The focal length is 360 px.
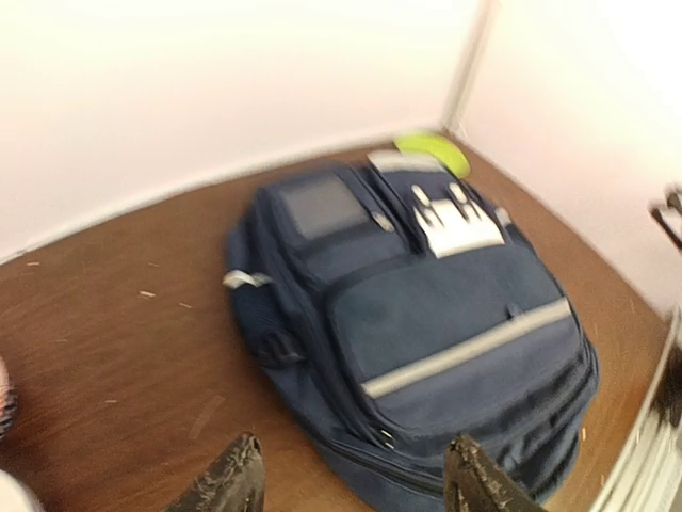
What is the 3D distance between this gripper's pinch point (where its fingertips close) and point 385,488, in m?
0.199

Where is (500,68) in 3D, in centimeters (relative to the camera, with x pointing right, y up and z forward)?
(35.3, 46.4, 70.5)

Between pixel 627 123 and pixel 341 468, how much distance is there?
758mm

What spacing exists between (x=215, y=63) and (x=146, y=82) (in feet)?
0.348

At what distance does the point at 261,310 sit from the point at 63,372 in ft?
0.838

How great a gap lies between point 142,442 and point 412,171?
0.445 m

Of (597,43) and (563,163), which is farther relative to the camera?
(563,163)

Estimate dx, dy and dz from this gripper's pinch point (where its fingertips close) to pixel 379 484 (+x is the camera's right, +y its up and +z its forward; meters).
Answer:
(0.023, -0.120, 0.156)

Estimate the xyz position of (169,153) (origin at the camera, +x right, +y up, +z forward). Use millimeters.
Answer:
(-281, 177, 495)

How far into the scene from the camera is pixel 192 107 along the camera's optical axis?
0.469 m

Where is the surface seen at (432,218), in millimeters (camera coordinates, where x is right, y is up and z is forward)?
(91, 54, 388)

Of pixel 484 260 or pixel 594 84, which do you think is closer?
pixel 484 260

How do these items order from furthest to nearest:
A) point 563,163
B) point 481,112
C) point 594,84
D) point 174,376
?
point 481,112 → point 563,163 → point 594,84 → point 174,376

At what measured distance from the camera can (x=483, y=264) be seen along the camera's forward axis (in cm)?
34.9

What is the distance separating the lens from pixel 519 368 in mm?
284

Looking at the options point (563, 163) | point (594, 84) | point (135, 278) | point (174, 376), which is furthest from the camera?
point (563, 163)

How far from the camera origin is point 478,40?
2.311 feet

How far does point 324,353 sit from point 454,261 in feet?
0.511

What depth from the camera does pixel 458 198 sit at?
1.395 feet

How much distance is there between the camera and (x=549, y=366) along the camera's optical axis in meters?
0.288

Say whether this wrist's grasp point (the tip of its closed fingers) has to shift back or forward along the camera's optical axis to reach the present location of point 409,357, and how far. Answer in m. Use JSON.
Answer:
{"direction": "forward", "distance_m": 0.188}

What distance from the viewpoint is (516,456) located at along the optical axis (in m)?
0.254

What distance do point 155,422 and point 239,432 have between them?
0.291ft

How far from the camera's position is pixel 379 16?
0.542 metres

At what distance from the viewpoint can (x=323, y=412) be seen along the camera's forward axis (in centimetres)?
27.7

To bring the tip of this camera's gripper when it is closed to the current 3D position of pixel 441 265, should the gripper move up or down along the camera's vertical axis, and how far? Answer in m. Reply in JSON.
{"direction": "up", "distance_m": 0.054}

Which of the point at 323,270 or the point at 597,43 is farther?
the point at 597,43
